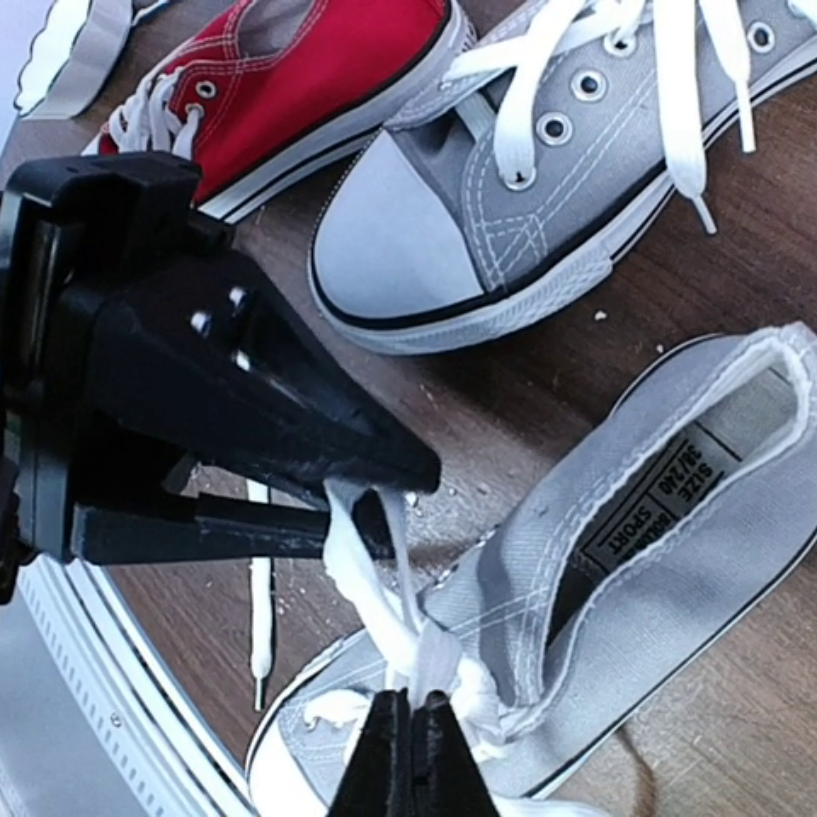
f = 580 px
Query: Suppose a pointer is wrongly resting on the red shoe at (283,85) instead of the grey sneaker at (502,194). To fix it, should it slide right or left in the picture?
Result: right
Query: If the photo were cut vertically halfway between the red shoe at (283,85) and the grey sneaker at (502,194), would the grey sneaker at (502,194) be on the right or left piece?
Result: right
